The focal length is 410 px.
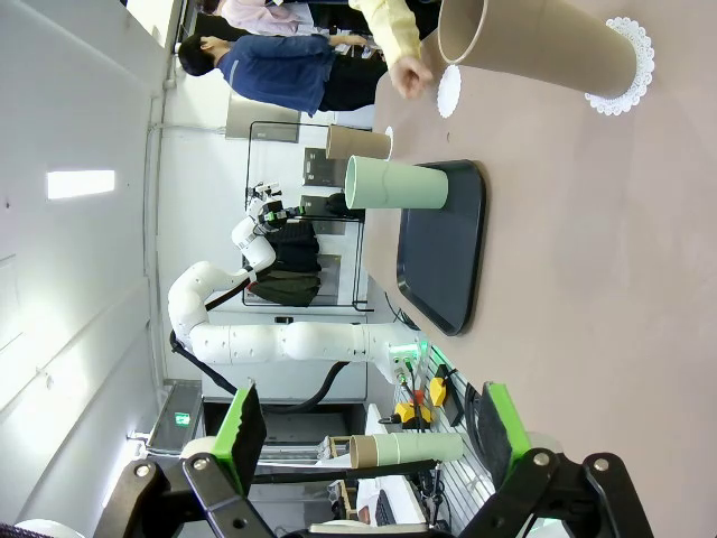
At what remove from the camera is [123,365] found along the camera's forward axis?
10.042ft

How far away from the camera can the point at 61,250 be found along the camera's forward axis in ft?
6.671

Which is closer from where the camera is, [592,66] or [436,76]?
[592,66]

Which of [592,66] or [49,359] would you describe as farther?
[49,359]

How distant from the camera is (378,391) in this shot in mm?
4189

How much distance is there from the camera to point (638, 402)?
0.262 m

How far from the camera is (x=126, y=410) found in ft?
9.980

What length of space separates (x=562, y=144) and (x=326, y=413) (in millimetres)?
4718

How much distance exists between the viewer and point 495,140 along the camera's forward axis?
495mm

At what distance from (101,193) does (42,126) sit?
0.913m

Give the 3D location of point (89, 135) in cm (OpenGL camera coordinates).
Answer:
(-184.0, 97.1, -220.1)

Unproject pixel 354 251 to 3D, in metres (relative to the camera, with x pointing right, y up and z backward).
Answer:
(-0.069, 0.302, -4.567)

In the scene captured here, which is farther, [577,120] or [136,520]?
[577,120]

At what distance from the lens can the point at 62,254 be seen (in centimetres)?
205.8

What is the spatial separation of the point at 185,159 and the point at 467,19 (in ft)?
12.991

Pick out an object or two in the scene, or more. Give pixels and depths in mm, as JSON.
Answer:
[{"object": "lacy round white coaster", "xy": [449, 90], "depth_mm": 629}]

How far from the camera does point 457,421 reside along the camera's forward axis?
88.6 cm

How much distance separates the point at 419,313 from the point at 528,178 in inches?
14.97
